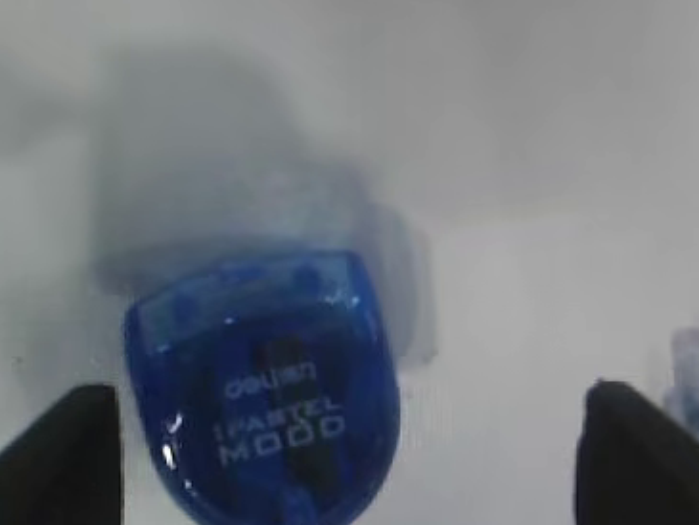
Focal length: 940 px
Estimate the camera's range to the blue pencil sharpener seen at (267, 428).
129 mm
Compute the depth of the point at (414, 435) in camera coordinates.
154 mm
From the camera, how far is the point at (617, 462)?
107 mm
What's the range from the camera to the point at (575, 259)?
152 mm
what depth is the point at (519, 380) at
155 mm
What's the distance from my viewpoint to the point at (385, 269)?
147 mm
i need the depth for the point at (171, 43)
134 mm
